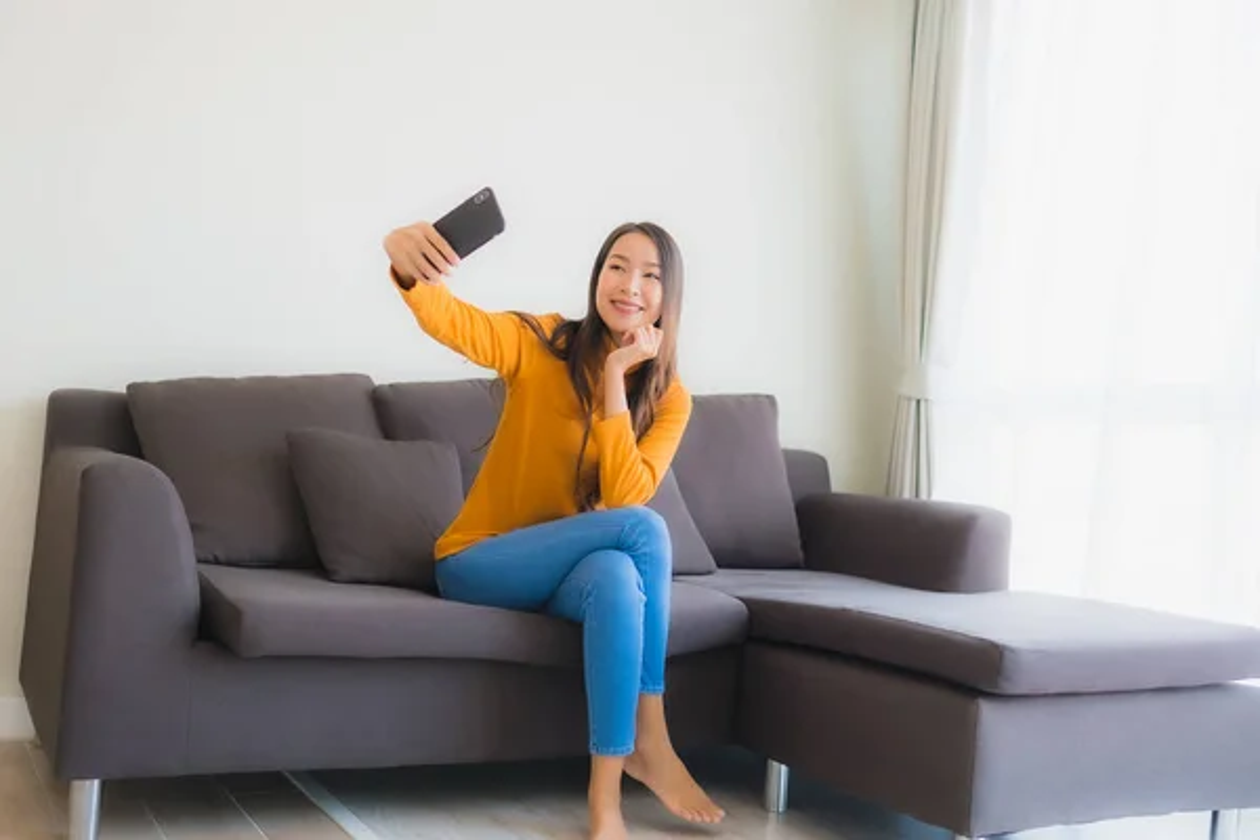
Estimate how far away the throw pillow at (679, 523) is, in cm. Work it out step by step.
Endpoints: (667, 472), (713, 572)
Real size ≈ 25.5 cm
Apparent size = sqrt((713 - 667)^2 + (572 - 472)^2) = 110 px
Focal length ≈ 1650 px
Depth = focal length * real size / apparent size = 1650 * 25.5 / 110 = 382.5 cm
